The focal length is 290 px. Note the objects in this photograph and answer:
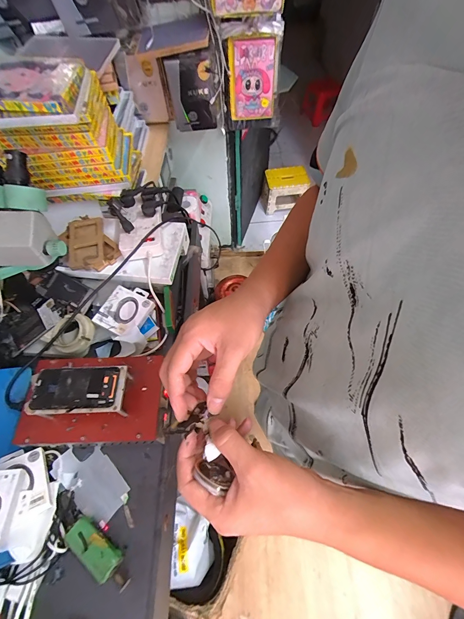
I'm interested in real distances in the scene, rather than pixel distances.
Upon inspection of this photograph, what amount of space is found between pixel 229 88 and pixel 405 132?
1019 mm

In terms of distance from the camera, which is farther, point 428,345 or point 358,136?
point 358,136

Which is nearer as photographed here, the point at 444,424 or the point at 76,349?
the point at 444,424

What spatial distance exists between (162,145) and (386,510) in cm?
120.2

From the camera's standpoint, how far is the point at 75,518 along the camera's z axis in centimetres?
52.9

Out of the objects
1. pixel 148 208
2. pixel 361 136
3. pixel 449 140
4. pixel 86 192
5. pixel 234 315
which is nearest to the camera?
pixel 449 140

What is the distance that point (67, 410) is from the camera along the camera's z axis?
0.492 meters

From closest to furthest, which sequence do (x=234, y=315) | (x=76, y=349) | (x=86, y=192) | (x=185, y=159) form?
(x=234, y=315) → (x=76, y=349) → (x=86, y=192) → (x=185, y=159)

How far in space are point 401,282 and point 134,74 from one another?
1.167m

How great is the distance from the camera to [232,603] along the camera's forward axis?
1022 millimetres

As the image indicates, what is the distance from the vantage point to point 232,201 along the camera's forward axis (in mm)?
1555

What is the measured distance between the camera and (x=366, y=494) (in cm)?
27.1

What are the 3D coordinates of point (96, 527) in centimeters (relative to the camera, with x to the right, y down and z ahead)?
(-23.3, 37.5, 49.9)

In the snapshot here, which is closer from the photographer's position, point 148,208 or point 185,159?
point 148,208

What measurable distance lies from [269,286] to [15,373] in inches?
23.48

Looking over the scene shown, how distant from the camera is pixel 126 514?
1.721 ft

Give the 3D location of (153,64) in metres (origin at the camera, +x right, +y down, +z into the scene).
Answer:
(-0.251, -0.781, 0.927)

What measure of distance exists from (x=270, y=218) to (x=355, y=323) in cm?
189.8

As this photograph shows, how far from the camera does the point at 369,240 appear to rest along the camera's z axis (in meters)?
0.206

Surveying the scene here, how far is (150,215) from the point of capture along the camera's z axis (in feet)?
2.459

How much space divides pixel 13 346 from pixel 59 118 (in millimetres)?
536

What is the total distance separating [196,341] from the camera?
11.94 inches

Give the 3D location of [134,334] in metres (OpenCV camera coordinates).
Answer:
(-0.221, 0.055, 0.658)
